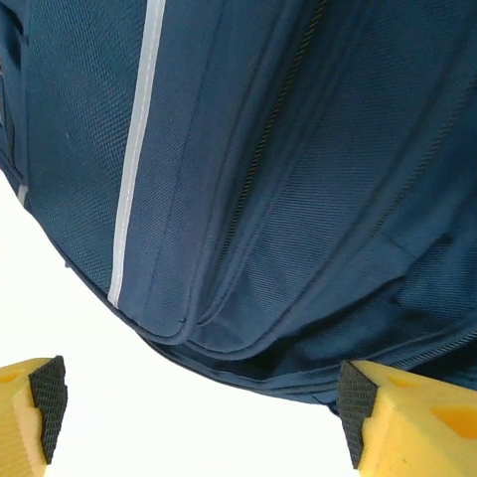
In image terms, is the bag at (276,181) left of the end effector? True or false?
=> false
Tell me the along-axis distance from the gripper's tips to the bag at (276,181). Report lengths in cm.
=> 5.7
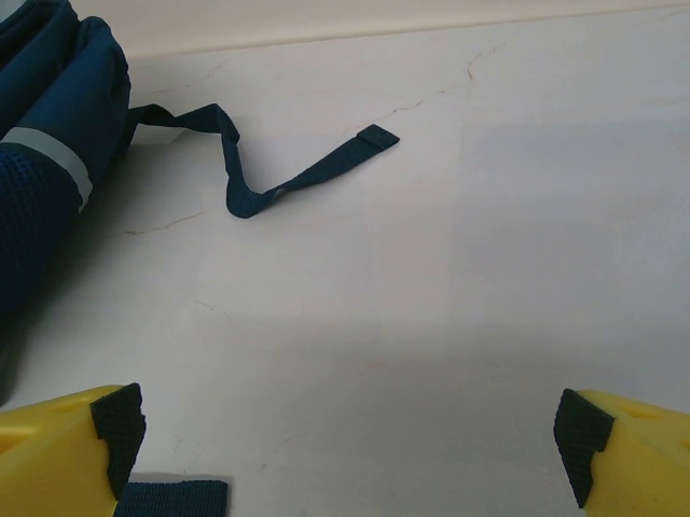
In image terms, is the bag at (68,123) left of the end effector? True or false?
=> true
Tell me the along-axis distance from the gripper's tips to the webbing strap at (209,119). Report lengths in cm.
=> 23.6
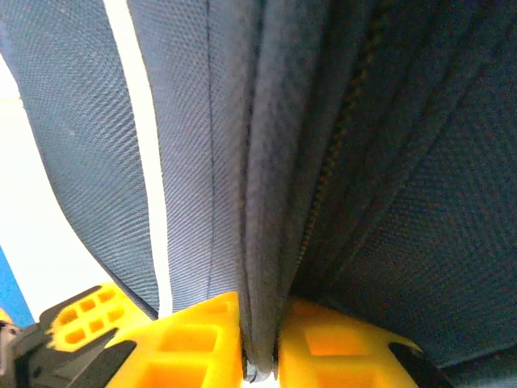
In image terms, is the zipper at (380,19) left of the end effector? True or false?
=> false
